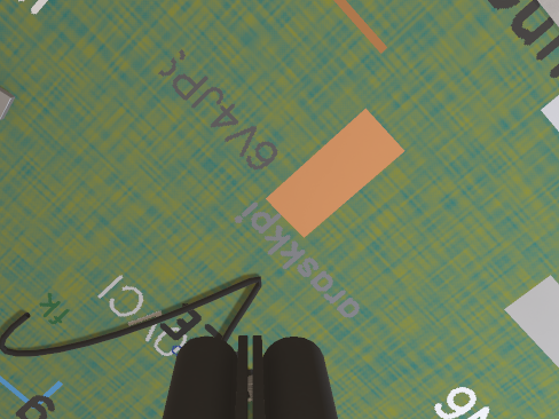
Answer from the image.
Approach-axis distance from fingertips to the spot at pixel column 511, row 116, please. Approx. 15.8 cm.
Approach-axis distance from fingertips to the spot at pixel column 390, row 338, please. Approx. 16.4 cm.
how much to nudge the hand left or right for the spot at pixel column 390, row 338 Something like 6.8 cm right.
Where do I need to move, side to side and up and down, to be pointing at the spot at pixel column 511, row 116? 11.1 cm right and 2.8 cm up, roughly.
